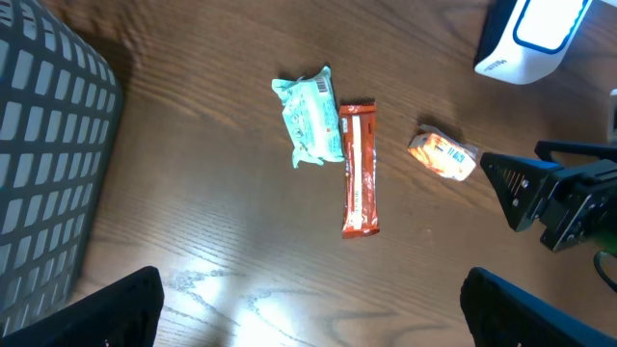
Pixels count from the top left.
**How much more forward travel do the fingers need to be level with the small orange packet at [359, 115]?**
333 millimetres.

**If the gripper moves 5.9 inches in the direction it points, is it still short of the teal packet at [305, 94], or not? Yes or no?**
Yes.

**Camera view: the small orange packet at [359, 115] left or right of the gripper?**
Right.

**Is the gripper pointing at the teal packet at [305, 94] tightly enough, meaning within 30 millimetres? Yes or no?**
Yes.

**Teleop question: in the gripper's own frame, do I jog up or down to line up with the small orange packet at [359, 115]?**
Down.

